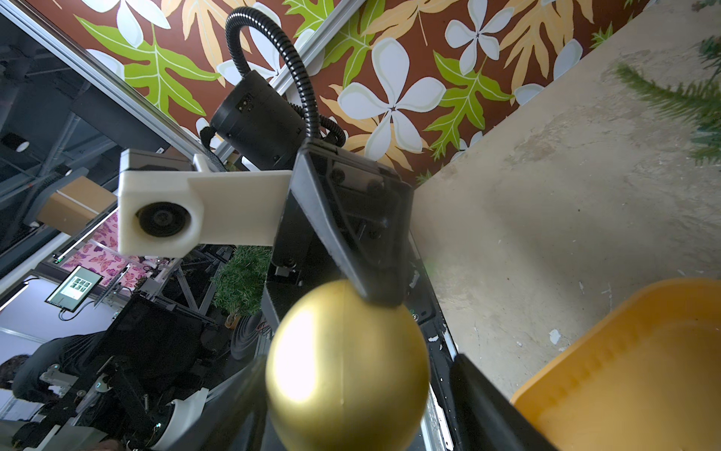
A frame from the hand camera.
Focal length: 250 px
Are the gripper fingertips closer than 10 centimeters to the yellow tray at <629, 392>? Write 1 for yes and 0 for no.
0
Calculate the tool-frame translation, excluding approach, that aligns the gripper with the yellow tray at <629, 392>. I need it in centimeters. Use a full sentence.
To center the yellow tray at <629, 392> on the tool axis, the gripper moves 27.5 centimeters to the right and 16.9 centimeters down.
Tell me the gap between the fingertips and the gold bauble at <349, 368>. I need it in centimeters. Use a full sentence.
The distance from the fingertips to the gold bauble at <349, 368> is 2.2 centimeters.
